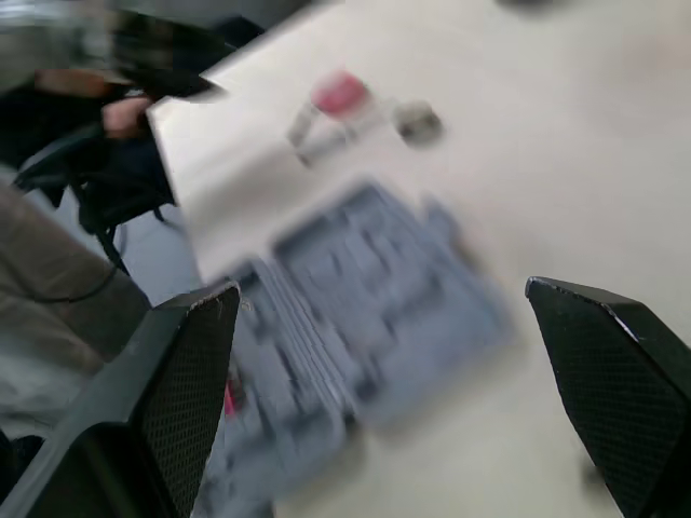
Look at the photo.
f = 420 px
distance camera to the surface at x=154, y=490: 6.1 centimeters.
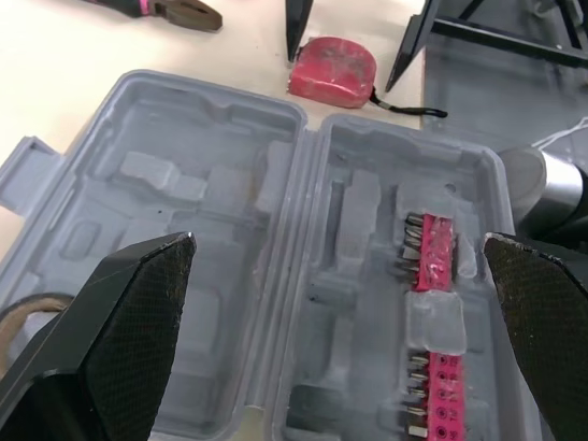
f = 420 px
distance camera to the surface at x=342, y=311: 21.2 centimeters.
